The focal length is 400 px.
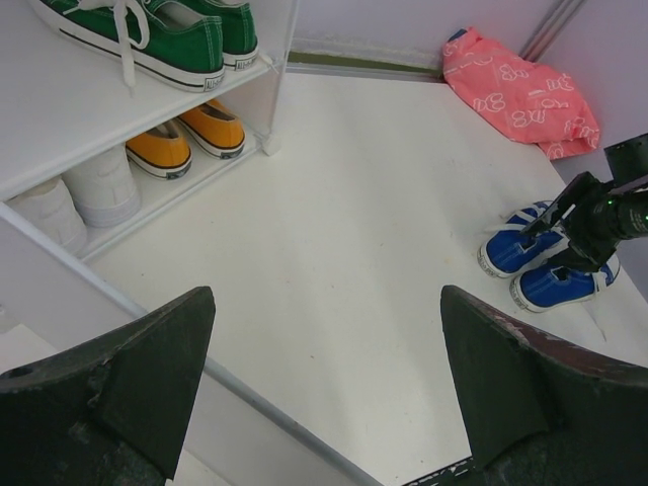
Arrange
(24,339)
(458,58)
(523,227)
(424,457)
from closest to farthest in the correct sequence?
(24,339), (424,457), (523,227), (458,58)

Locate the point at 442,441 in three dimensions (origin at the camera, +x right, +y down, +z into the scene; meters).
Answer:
(0.138, 0.244, 0.479)

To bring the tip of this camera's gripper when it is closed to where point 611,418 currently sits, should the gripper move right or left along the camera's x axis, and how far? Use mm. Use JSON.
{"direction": "right", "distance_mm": 41}

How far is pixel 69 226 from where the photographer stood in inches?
16.02

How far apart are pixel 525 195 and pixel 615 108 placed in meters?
0.273

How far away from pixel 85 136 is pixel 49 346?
219 mm

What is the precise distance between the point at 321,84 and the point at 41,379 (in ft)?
2.533

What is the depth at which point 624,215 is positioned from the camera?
1.555 ft

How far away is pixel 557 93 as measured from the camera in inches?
33.11

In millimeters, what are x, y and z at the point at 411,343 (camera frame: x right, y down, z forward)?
(110, 138, 535)

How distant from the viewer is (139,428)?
0.094 m

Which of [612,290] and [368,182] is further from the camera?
[612,290]

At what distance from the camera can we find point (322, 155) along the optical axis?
0.667 m

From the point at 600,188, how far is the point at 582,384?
58.3cm

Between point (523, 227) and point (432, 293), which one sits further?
point (523, 227)

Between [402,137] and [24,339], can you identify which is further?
[402,137]

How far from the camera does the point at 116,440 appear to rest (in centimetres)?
8.5

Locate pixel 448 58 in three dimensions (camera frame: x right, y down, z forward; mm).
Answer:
(269, -420, 895)

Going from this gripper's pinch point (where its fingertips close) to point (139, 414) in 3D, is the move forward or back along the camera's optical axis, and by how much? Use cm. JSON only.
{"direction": "back", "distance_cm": 5.4}

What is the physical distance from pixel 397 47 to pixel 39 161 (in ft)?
2.504

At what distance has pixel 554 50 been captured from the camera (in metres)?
0.910

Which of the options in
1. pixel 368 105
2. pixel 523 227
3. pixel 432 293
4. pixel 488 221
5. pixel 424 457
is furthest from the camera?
pixel 368 105

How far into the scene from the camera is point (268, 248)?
1.783 feet

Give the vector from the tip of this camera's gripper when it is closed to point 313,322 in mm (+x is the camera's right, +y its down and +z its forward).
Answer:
(-19, 84, 358)

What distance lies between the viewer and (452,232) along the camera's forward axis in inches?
26.29

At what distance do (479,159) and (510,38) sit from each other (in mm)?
366

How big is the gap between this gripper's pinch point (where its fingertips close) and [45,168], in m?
0.326
